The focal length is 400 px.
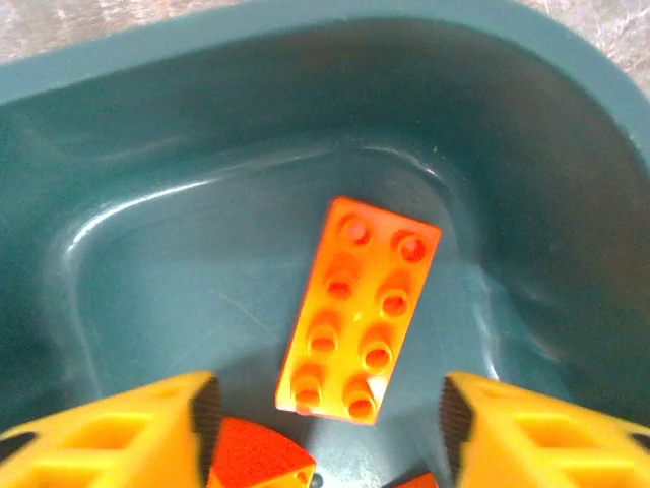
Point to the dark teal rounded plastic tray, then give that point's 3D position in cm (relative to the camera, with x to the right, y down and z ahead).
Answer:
[152, 264], at (-5.5, 0.8, 12.4)

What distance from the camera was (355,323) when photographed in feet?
0.381

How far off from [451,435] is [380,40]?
82 mm

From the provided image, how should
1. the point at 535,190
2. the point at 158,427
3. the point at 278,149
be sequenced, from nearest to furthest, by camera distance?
the point at 158,427, the point at 535,190, the point at 278,149

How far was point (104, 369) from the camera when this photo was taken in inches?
5.07

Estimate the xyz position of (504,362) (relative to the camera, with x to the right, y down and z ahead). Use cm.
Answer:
(5.4, 3.7, 12.1)

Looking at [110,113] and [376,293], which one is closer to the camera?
[110,113]

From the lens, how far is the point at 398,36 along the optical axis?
0.203 feet

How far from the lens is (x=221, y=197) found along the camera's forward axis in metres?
0.119

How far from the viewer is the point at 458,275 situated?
0.121 metres

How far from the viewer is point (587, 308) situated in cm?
8.6

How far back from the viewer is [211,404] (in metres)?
0.088

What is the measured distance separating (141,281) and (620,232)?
124mm

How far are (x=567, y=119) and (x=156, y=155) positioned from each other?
9.0cm

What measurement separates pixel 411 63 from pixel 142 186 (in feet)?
0.273

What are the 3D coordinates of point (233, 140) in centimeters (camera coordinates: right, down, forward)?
(-2.5, -2.6, 10.5)

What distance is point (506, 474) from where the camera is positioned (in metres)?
0.063

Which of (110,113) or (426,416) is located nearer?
(110,113)
